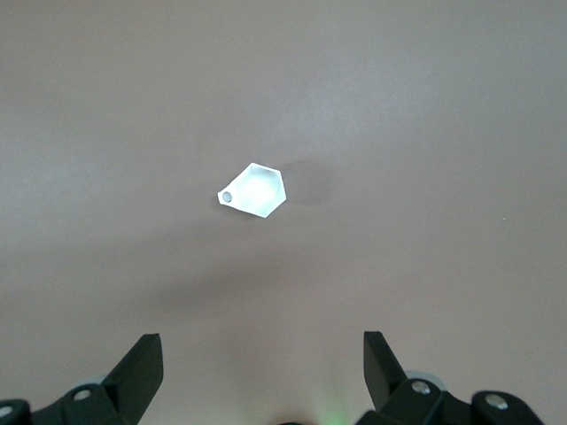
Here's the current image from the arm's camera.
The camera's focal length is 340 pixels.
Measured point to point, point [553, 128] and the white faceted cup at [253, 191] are 532 millimetres apart.
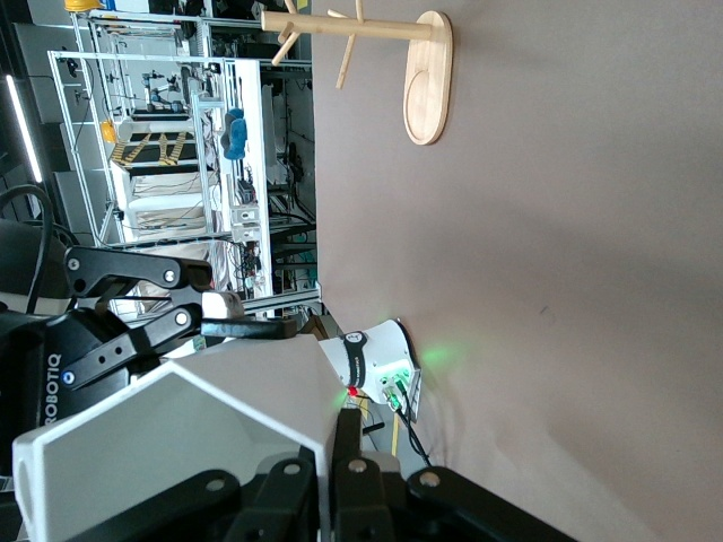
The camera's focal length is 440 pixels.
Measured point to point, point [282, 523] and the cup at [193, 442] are 94 millimetres apart.
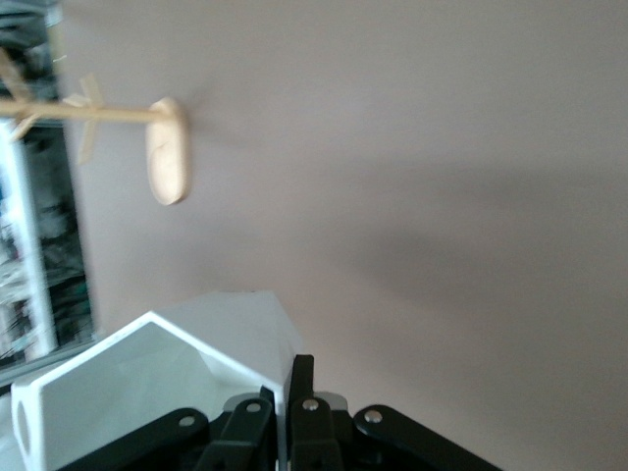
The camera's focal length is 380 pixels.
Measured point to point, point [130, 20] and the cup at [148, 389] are 957 millimetres apart.
